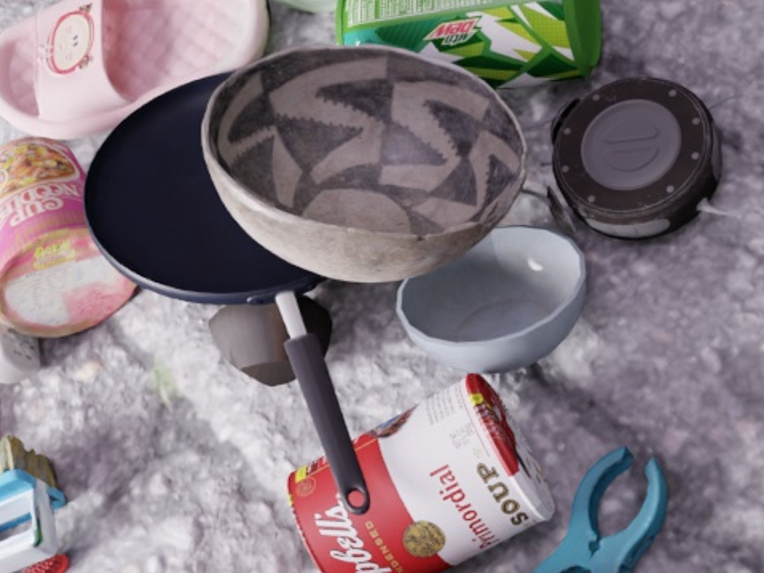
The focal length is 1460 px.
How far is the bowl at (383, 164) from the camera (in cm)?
81.3
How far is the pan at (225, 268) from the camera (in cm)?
85.1
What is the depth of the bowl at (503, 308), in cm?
81.6
